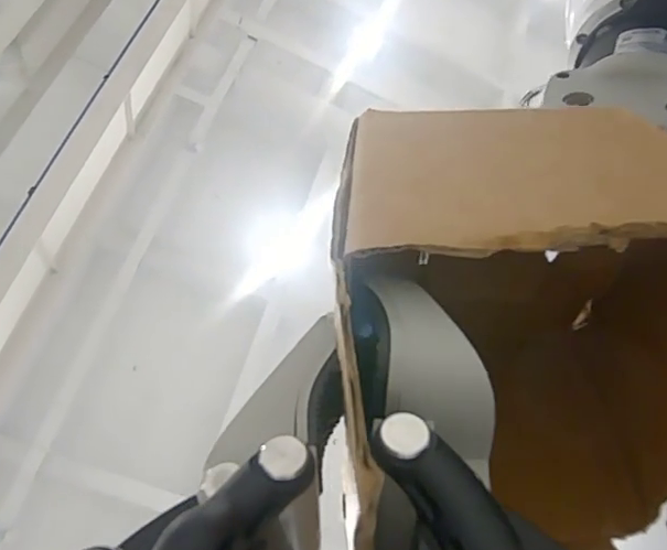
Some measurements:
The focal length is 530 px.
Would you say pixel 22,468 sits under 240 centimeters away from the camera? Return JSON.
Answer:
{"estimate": false}
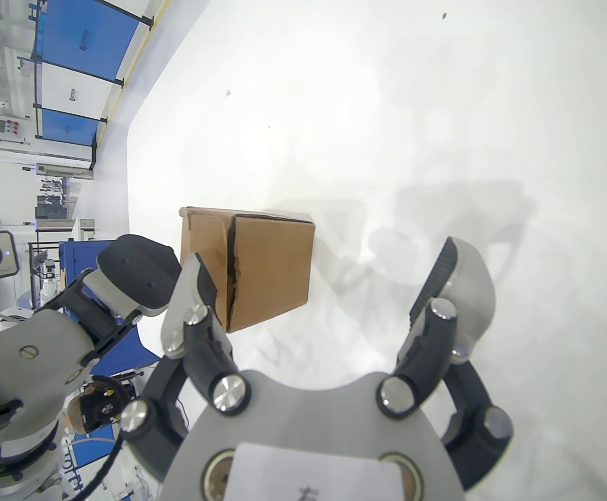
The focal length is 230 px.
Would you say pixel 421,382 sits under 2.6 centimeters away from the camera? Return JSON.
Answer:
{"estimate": false}
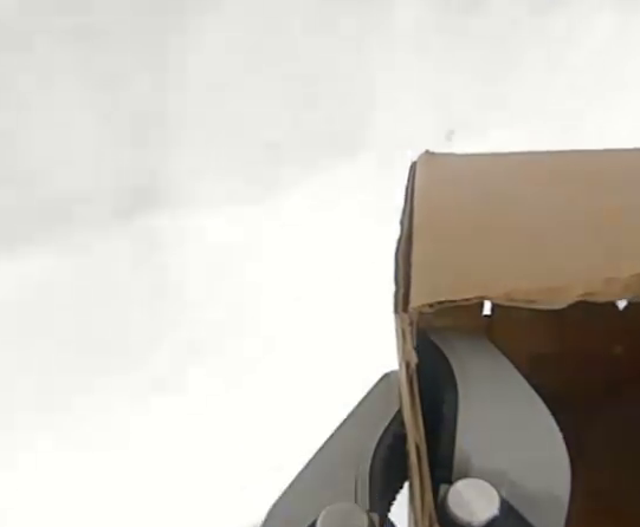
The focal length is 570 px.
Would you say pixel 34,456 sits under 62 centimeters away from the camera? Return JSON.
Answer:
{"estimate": true}
